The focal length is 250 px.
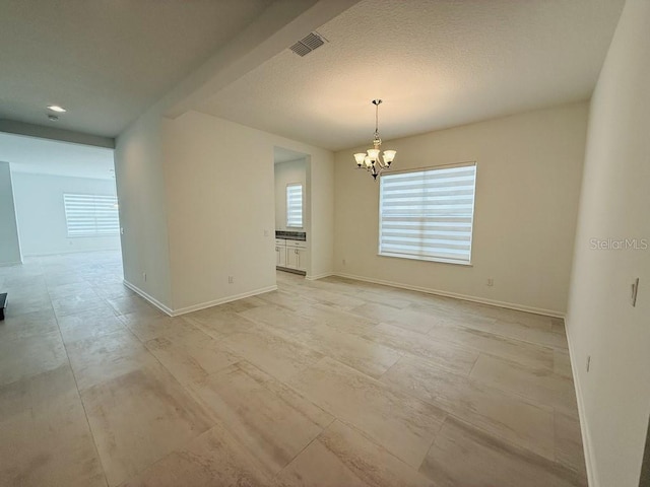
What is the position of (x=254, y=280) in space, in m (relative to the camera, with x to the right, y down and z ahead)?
(-1.26, 0.66, 4.52)

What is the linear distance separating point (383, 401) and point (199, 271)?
3.08 m

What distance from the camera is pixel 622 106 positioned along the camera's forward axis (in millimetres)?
1604

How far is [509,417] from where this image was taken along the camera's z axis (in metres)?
1.75

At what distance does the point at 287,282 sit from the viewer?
5.38 metres

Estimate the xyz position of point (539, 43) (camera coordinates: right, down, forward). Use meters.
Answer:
(1.78, -1.66, 2.10)

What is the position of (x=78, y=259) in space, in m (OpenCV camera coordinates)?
(-7.75, 0.50, 7.98)

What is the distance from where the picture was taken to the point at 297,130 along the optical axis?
4.37 metres

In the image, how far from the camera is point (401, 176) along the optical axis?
192 inches

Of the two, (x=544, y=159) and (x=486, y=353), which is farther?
(x=544, y=159)

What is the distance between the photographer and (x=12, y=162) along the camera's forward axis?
689 cm

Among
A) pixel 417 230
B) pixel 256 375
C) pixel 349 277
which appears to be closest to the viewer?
pixel 256 375

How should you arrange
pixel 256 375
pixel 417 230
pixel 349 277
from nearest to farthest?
1. pixel 256 375
2. pixel 417 230
3. pixel 349 277

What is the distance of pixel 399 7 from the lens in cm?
175

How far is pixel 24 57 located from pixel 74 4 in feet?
3.78

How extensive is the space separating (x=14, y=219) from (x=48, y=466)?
9.30 metres

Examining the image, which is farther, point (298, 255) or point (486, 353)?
point (298, 255)

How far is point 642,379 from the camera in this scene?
894mm

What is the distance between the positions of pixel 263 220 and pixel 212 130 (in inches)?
63.2

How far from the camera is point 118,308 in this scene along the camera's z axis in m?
3.78

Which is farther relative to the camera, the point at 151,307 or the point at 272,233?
the point at 272,233

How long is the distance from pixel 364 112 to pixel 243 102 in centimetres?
162

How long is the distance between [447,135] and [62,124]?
620 centimetres
